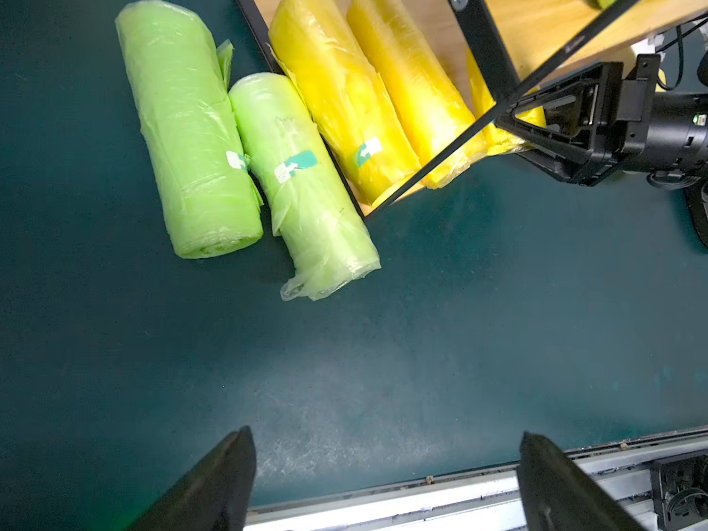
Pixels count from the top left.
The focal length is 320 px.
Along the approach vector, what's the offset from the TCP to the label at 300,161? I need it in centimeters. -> 14.9 cm
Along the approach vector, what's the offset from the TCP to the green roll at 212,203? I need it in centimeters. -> 11.4 cm
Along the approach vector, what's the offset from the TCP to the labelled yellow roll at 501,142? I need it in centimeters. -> 22.3 cm
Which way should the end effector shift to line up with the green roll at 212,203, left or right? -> left
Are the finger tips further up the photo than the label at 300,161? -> no
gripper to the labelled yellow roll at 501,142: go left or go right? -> right
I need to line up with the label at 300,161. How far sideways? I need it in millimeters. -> left by 56 mm
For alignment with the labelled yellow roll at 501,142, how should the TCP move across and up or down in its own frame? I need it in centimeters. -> right by 9.6 cm, then up by 5.9 cm
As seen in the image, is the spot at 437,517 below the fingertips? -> yes
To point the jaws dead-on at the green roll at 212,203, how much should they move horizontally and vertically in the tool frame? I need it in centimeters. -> left by 9.9 cm, then up by 4.0 cm
